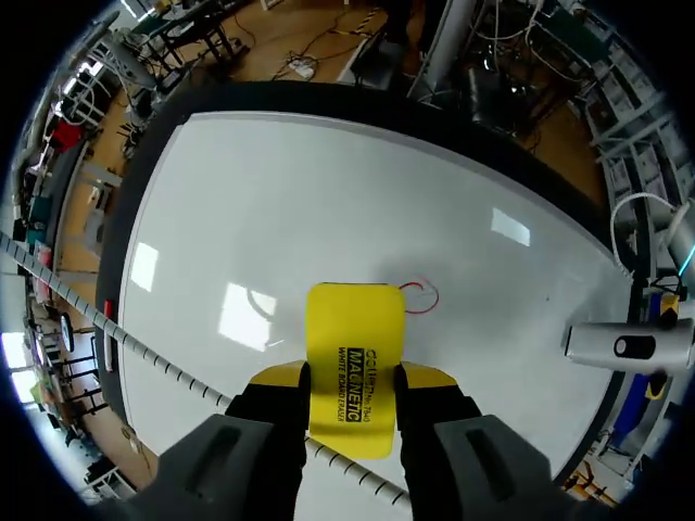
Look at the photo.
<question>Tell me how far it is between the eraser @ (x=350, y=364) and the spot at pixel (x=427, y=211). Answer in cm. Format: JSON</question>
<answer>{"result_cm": 16.3}</answer>
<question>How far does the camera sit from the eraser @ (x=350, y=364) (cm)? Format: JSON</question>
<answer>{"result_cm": 9.8}</answer>
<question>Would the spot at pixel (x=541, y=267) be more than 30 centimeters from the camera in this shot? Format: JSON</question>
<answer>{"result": false}</answer>
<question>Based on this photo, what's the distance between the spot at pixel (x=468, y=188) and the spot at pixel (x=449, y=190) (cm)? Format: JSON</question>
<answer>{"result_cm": 2.4}</answer>
